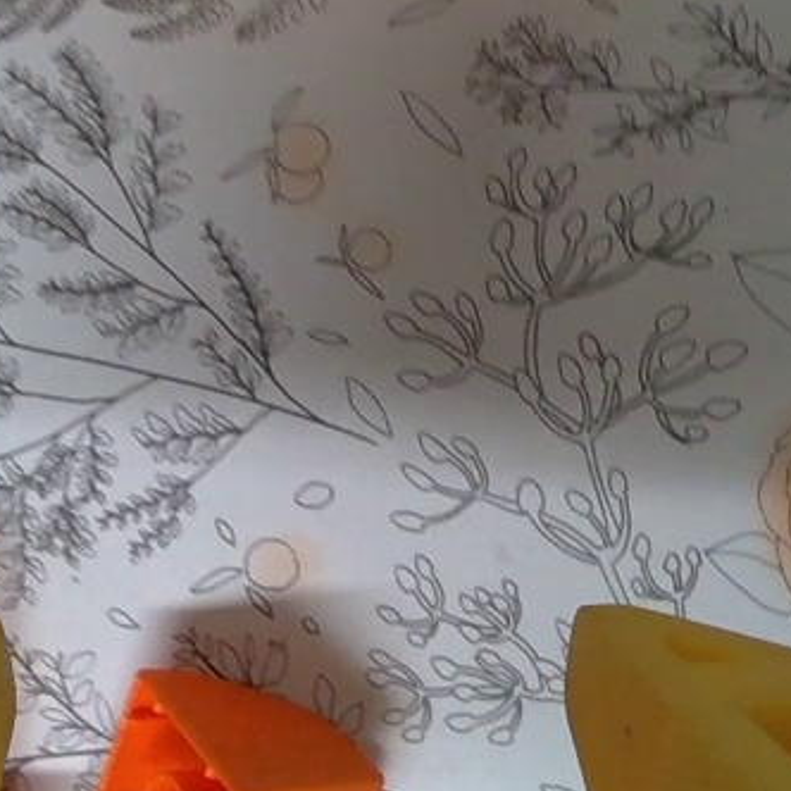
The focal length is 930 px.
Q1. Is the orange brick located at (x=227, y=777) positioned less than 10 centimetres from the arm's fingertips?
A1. yes

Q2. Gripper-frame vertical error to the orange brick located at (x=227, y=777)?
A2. down by 4.2 centimetres

